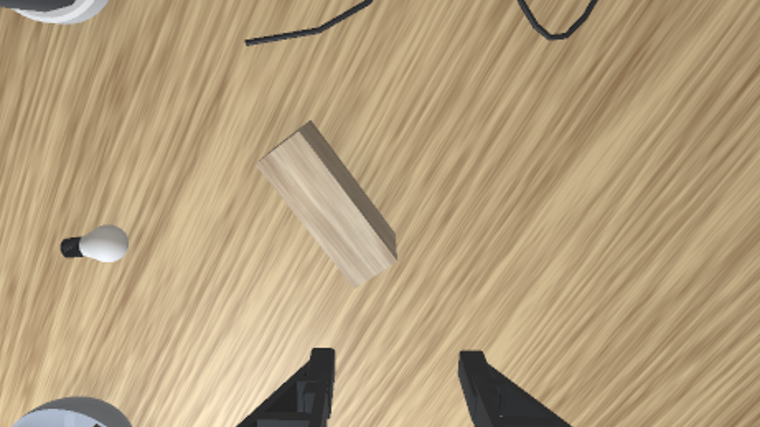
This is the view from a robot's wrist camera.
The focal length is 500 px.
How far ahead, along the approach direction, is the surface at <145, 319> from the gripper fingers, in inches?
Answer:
10.4in.
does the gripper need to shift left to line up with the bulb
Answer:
Yes.
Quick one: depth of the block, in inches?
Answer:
13.3in.
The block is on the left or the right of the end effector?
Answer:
Left.
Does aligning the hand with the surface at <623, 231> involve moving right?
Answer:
Yes.
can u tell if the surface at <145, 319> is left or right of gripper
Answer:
Left.
